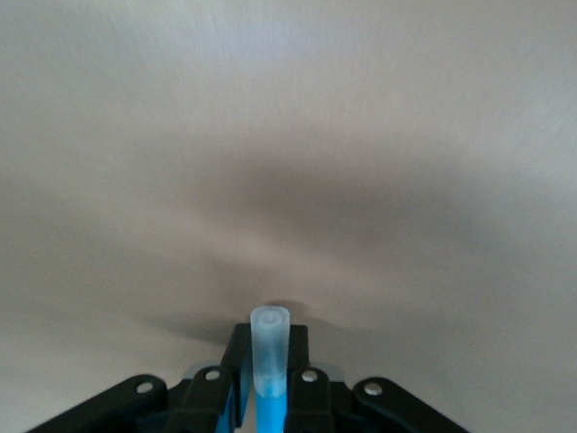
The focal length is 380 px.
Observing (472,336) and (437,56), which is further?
(472,336)

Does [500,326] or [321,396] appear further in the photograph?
[500,326]

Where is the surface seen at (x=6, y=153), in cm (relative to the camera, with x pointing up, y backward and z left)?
(2.5, -15.4, 11.4)

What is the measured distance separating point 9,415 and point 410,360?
0.199m

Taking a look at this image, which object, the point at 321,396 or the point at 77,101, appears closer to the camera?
the point at 321,396

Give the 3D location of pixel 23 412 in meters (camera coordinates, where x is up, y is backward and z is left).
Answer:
(-0.097, -0.191, 0.132)

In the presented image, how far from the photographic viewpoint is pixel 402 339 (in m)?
0.169

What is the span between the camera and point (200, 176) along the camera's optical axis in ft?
0.500

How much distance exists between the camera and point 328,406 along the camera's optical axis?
0.337 ft

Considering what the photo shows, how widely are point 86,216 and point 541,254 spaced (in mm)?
191

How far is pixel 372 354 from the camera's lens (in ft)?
0.565

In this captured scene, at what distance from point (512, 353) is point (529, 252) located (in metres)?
0.049

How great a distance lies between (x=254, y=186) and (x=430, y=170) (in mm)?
70

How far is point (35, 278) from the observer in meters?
0.169

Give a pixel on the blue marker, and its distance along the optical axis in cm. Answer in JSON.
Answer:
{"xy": [269, 379], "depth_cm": 14.8}

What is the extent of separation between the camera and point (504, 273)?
0.518ft

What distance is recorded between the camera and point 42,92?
0.146 metres

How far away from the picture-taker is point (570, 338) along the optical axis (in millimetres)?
165
